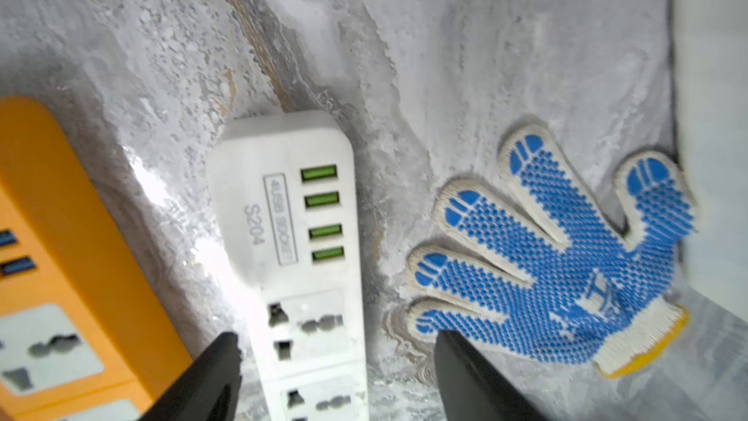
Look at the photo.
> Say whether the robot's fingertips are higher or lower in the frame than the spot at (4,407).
Higher
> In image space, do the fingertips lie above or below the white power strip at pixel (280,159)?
Below
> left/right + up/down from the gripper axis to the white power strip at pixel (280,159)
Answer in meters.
0.020 to the left and 0.055 up
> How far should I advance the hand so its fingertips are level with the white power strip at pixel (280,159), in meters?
0.024
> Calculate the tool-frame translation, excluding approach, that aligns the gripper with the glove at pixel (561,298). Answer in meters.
0.138 to the right and 0.049 down
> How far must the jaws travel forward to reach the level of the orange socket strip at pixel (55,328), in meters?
0.008
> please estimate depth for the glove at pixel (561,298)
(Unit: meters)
0.179
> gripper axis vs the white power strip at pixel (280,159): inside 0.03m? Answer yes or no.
No
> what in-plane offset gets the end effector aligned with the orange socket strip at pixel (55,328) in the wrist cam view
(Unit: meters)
0.101 to the left and 0.001 up
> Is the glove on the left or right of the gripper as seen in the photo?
right
